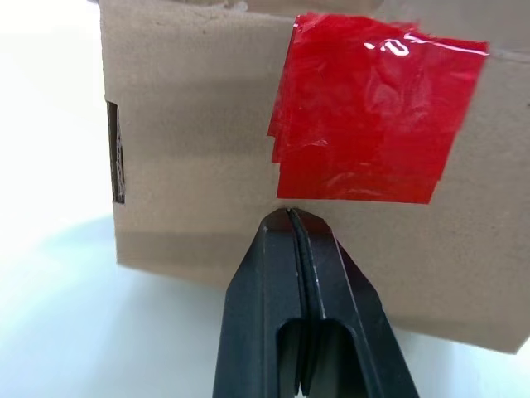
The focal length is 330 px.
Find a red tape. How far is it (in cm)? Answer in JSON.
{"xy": [374, 97], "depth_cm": 7.8}
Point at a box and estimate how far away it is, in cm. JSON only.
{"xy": [194, 70], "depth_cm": 8.6}
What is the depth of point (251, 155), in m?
0.089
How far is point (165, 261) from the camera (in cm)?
10.8
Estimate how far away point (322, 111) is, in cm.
8.0
